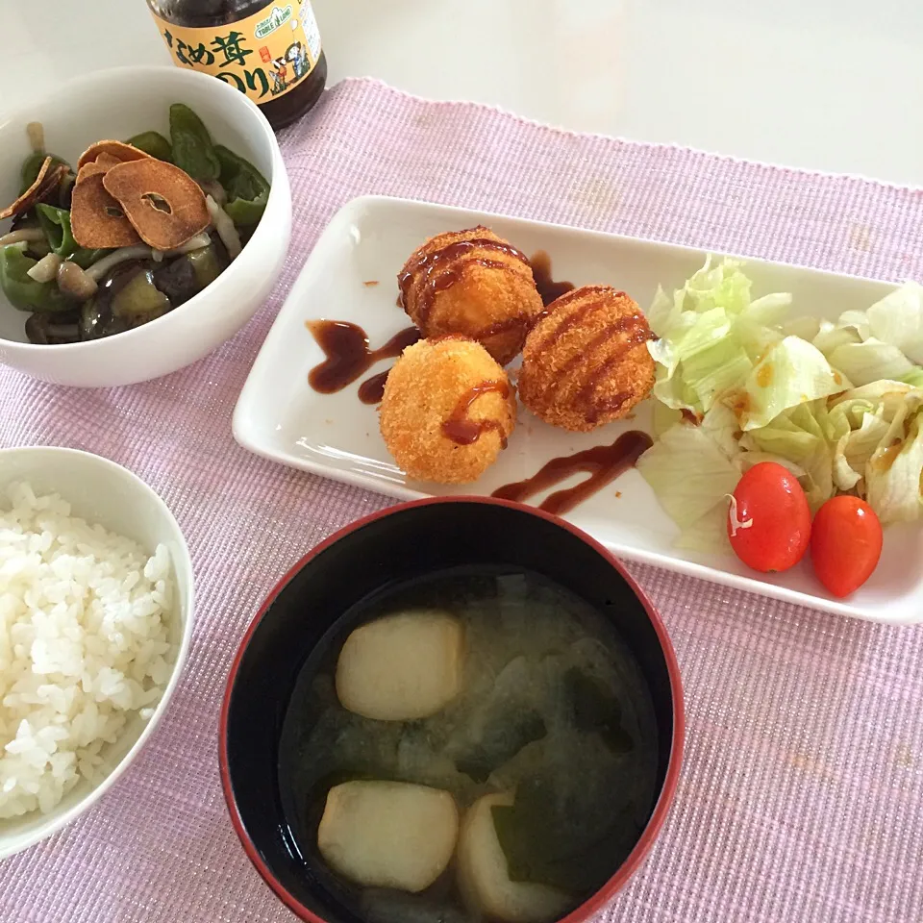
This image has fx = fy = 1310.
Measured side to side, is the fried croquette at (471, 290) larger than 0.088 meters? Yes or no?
No
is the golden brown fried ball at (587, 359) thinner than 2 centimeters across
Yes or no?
No
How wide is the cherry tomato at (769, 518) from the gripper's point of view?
Approximately 2.3 centimeters
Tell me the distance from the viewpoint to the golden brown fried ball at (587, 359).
Approximately 40.3 centimeters
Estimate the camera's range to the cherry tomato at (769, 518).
Approximately 37.4 centimeters
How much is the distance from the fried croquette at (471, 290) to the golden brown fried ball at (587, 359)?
Approximately 4.6 centimeters
